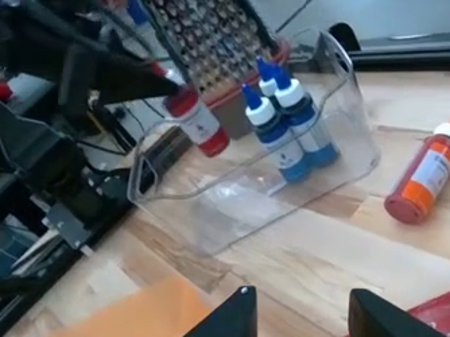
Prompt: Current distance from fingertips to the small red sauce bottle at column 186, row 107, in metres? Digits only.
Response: 0.37

